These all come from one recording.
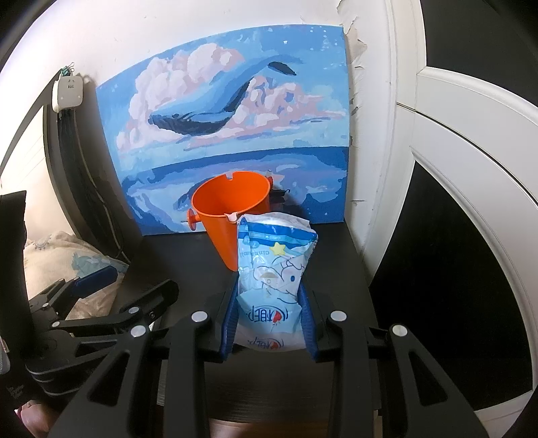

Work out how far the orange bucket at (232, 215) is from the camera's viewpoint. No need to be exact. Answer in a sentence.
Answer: The estimated depth of the orange bucket at (232, 215) from the camera is 26 cm.
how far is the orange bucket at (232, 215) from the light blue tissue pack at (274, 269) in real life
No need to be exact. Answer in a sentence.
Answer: The light blue tissue pack at (274, 269) and the orange bucket at (232, 215) sit about 17 cm from each other.
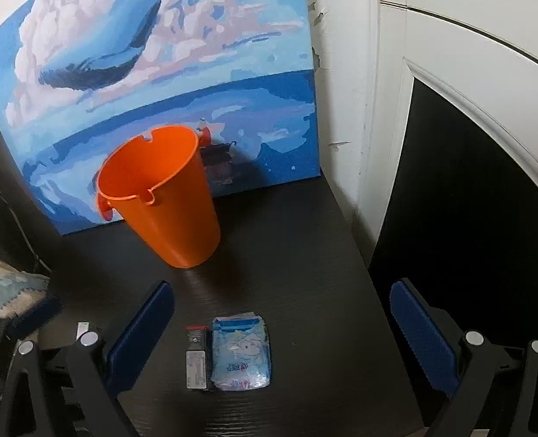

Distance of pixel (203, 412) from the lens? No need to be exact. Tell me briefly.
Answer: Along the camera's viewing axis, pixel (203, 412) is 21 cm out.
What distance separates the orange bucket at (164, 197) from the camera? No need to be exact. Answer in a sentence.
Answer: Measured from the camera, the orange bucket at (164, 197) is 23 cm away.
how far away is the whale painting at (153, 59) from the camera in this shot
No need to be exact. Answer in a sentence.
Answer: Measured from the camera, the whale painting at (153, 59) is 25 cm away.
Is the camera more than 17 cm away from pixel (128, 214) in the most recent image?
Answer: yes
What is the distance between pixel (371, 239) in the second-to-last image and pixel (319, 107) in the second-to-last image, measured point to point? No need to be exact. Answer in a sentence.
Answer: The actual distance between pixel (371, 239) in the second-to-last image and pixel (319, 107) in the second-to-last image is close to 36 cm.
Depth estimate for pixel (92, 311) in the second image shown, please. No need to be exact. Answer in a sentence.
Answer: In camera coordinates, pixel (92, 311) in the second image shown has a depth of 30 cm.
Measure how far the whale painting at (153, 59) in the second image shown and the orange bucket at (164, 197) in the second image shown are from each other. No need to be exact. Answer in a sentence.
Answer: The straight-line distance between the whale painting at (153, 59) in the second image shown and the orange bucket at (164, 197) in the second image shown is 17 cm.
